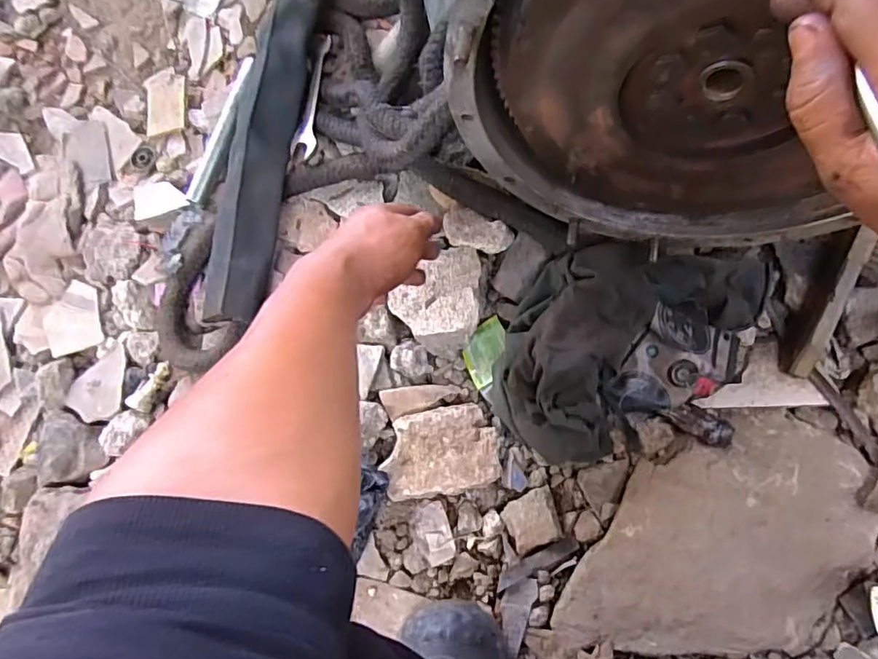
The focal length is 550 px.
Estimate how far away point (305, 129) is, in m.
0.612
